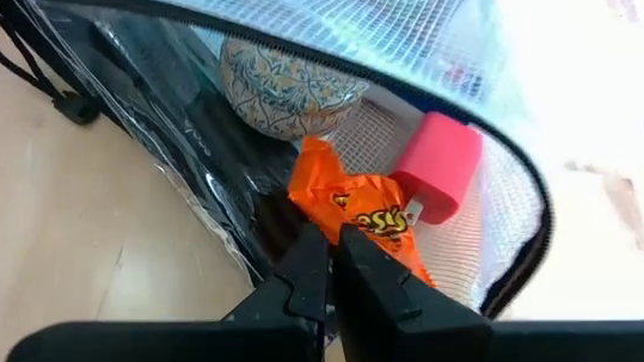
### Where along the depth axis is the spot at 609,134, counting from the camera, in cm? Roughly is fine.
Close to 26 cm.

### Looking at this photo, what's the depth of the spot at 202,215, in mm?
161 mm from the camera.

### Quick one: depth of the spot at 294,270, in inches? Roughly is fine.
About 3 in from the camera.

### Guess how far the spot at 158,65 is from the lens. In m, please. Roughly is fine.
Maybe 0.16 m.

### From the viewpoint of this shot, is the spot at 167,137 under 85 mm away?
No

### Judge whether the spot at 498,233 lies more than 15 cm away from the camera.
Yes

